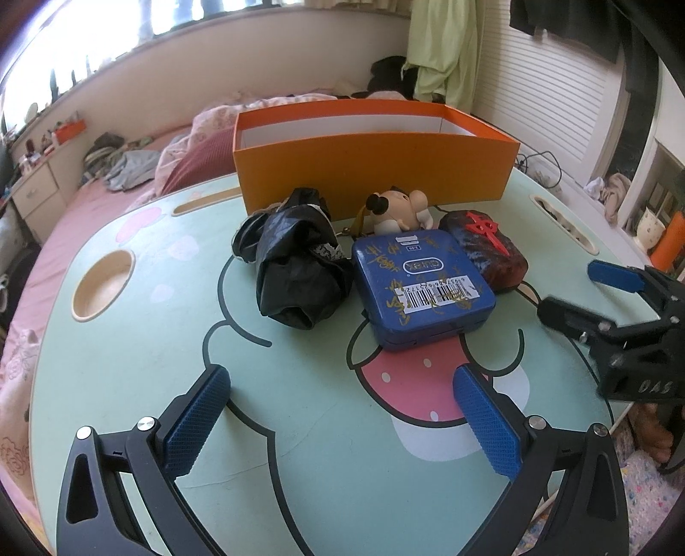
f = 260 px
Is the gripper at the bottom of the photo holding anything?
No, its jaws are open and there is nothing gripped between them.

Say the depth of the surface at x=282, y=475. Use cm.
8.7

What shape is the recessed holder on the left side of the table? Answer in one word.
Oval

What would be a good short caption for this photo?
Small items on a bedroom table

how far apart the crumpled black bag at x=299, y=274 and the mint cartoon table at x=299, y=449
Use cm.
7.6

